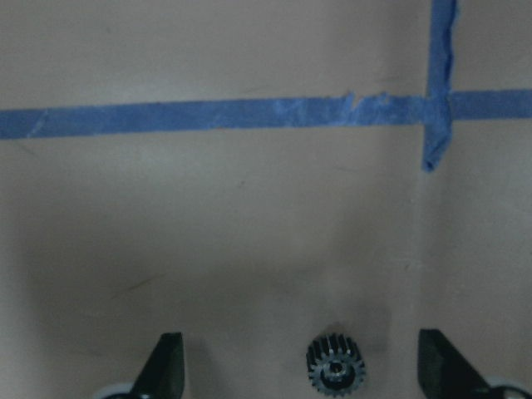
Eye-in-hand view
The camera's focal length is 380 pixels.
distance camera to the gear seen at (335, 363) (inches)	6
the gear seen at (335, 363) left-right relation to gripper	right
